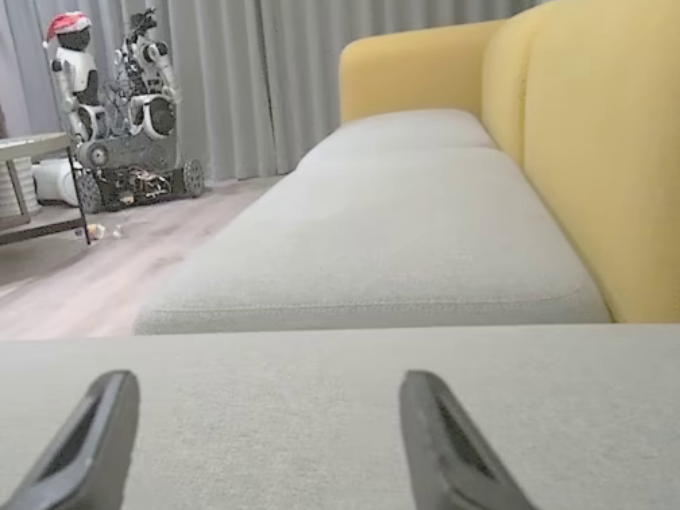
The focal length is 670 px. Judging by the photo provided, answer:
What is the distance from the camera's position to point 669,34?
2.205ft

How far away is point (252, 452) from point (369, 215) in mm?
670

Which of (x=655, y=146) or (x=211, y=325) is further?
(x=211, y=325)

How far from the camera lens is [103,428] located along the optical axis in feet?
0.30

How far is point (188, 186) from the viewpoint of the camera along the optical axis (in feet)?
11.78

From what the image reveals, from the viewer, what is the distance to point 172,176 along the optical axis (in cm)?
357.3

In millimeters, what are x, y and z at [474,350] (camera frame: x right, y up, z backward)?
(98, -71, -502)

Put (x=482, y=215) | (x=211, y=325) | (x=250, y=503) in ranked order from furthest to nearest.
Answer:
1. (x=482, y=215)
2. (x=211, y=325)
3. (x=250, y=503)

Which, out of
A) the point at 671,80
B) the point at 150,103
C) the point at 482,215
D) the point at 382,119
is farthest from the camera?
the point at 150,103

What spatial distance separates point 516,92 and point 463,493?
5.884 ft

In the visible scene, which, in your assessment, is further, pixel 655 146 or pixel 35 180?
pixel 35 180

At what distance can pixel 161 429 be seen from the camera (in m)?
0.40

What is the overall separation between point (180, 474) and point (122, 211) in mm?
3233

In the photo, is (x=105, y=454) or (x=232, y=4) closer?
(x=105, y=454)

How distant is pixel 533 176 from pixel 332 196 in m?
0.51

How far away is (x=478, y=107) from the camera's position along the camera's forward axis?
290.1cm

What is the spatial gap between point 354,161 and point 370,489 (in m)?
1.29

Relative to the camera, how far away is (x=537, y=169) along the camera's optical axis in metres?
1.44

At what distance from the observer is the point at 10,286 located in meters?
2.19

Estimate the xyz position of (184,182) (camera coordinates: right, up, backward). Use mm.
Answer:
(-833, 385, -3561)

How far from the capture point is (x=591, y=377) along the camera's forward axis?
1.442 feet

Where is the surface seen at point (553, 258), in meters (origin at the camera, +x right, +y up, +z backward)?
(0.255, -0.007, -0.842)

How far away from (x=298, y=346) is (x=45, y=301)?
1.74 metres
